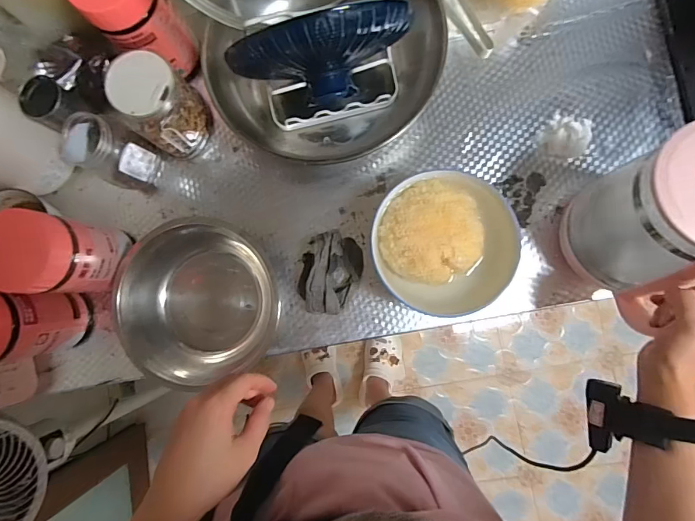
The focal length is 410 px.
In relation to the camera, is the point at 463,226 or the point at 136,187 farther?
the point at 136,187

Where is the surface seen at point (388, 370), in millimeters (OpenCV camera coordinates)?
(120, 330, 1244)

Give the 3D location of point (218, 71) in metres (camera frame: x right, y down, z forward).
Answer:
(-0.179, -0.261, 0.562)

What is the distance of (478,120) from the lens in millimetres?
593

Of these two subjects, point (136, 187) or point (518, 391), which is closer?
point (136, 187)

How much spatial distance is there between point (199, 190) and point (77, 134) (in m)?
0.170

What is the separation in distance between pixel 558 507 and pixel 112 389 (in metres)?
1.404

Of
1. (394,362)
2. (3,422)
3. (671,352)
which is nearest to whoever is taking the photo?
(671,352)

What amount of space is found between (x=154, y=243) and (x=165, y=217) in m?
0.070

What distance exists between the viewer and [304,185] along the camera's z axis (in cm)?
60.8

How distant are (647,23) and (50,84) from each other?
825 millimetres

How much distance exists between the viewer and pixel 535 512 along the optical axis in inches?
50.23

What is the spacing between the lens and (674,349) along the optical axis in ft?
1.286

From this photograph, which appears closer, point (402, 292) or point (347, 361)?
point (402, 292)

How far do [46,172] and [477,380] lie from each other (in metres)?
1.238

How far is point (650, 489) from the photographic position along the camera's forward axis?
377 millimetres

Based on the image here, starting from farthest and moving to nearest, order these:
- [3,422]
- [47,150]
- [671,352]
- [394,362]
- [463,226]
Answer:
[394,362], [3,422], [47,150], [463,226], [671,352]

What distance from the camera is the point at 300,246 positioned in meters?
0.601

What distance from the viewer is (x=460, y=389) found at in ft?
4.339

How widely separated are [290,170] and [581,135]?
1.301 feet

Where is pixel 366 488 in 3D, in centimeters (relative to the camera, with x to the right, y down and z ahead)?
(1.6, 20.3, 36.7)

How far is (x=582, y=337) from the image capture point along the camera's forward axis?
1.291 m

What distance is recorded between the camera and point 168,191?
2.059 ft
